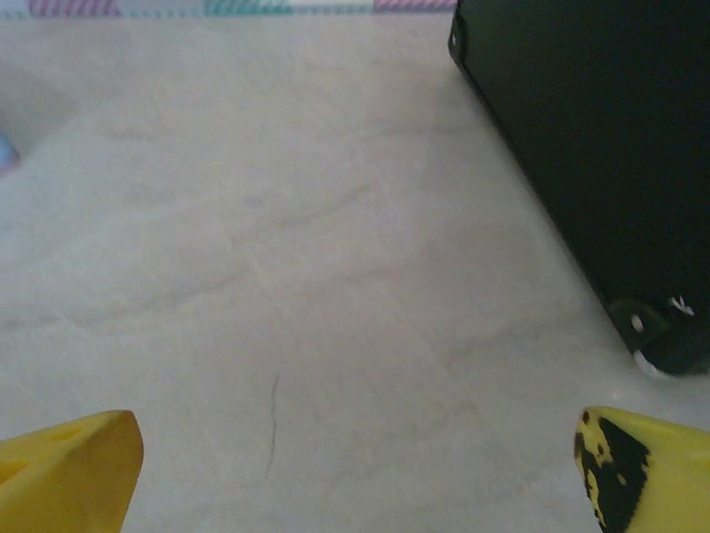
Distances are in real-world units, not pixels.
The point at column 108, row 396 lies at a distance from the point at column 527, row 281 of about 22.1 cm.
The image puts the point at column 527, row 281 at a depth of 24.1 cm.
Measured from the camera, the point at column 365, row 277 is 24.2 cm away.
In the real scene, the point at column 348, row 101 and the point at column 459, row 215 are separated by 13.8 cm, point to point.
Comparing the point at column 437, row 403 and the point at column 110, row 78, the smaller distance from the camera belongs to the point at column 437, row 403.
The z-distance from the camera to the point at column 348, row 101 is 33.9 cm.
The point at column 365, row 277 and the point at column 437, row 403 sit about 7.8 cm from each other.
